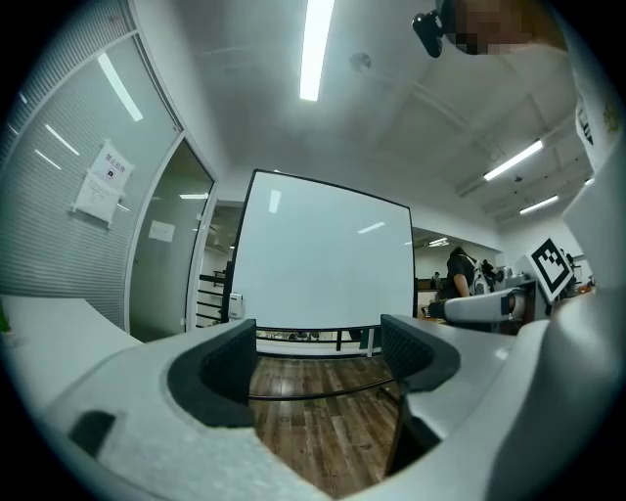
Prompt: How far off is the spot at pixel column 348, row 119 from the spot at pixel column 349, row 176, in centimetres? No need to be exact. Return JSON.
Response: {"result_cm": 97}

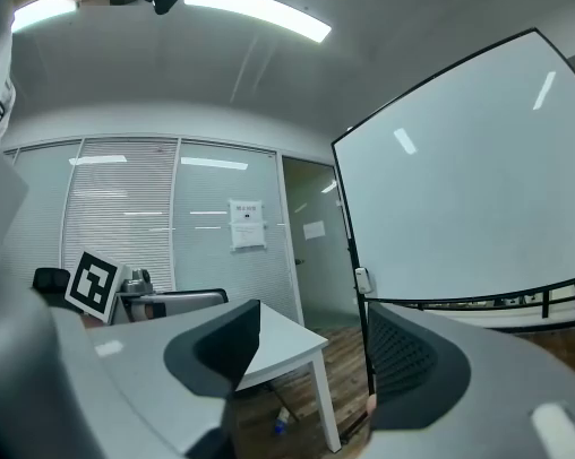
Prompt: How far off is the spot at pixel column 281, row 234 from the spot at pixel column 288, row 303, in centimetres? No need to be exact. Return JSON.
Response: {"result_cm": 74}

